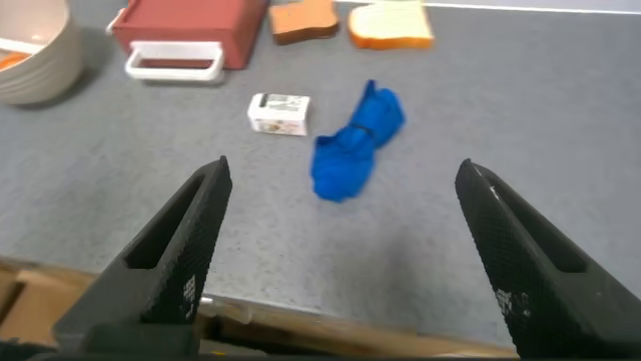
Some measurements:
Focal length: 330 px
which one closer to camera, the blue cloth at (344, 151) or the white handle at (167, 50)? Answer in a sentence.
In the comparison between the blue cloth at (344, 151) and the white handle at (167, 50), the closer to the camera is the blue cloth.
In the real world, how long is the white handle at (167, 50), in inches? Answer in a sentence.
The real-world length of the white handle at (167, 50) comes to approximately 6.1 inches.
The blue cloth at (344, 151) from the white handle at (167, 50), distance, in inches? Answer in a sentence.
The Euclidean distance from the blue cloth at (344, 151) to the white handle at (167, 50) measures 13.6 inches.
